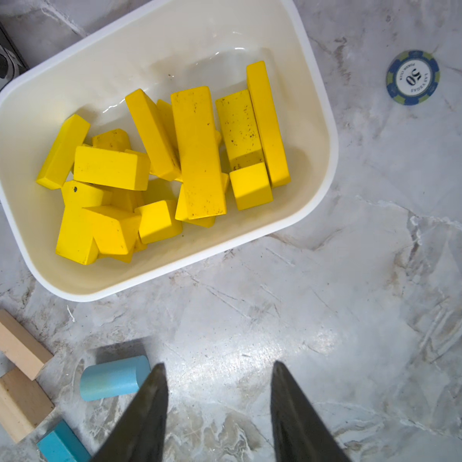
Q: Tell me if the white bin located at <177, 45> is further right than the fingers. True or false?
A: false
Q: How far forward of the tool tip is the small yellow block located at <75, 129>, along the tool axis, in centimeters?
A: about 17.2 centimeters
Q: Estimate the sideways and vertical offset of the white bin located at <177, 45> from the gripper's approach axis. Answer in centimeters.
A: left 3.6 centimeters / up 11.8 centimeters
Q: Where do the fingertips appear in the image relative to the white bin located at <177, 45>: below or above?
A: below
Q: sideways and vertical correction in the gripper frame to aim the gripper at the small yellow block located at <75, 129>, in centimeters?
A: left 12.7 centimeters / up 6.1 centimeters
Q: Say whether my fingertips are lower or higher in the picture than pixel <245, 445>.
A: higher
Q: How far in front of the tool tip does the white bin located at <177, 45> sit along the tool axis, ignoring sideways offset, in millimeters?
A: about 184 millimeters
